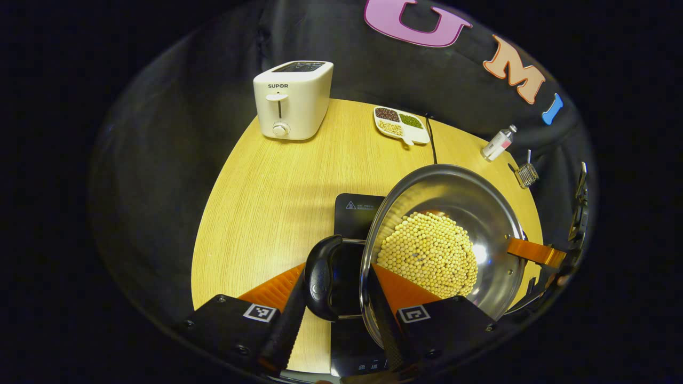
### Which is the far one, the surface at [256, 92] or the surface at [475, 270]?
The surface at [256, 92]

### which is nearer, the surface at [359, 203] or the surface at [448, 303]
The surface at [448, 303]

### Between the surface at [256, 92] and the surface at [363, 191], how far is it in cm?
Around 27.3 centimetres

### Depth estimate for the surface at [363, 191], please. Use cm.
Around 29.2 centimetres

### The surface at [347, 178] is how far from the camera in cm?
Around 30.0 centimetres

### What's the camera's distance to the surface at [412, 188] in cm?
Around 16.2 centimetres

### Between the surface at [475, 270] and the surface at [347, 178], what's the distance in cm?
Around 27.4 centimetres

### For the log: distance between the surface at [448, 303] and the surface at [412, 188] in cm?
Around 12.7 centimetres

